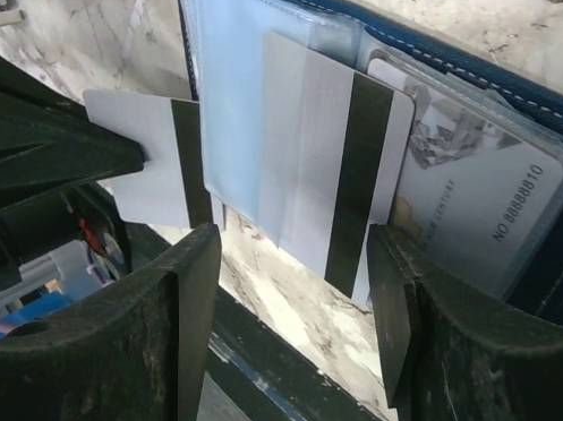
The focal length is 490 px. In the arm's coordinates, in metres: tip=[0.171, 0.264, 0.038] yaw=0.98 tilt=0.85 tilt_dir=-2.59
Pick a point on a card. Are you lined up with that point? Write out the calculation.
Card: pixel (337, 118)
Going straight down, the gripper lands at: (334, 210)
Gap right in the image: about 0.001 m
Gap up in the image: about 0.033 m
Image right, in the arm's axes = (cos(yaw), sin(yaw)) = (cos(0.98), sin(0.98)) = (0.557, 0.830)
Image up, in the arm's axes = (-sin(yaw), cos(yaw)) = (-0.830, 0.557)
Move = gap right * image right + gap up * image up = 0.001 * (0.557, 0.830) + 0.033 * (-0.830, 0.557) = (-0.027, 0.019) m
Target = tip + move = (0.171, 0.264) + (-0.027, 0.019) = (0.144, 0.283) m
Distance to move = sqrt((-0.027)^2 + 0.019^2) = 0.033 m
Lined up (within 0.02 m)? 0.033 >= 0.02, so no
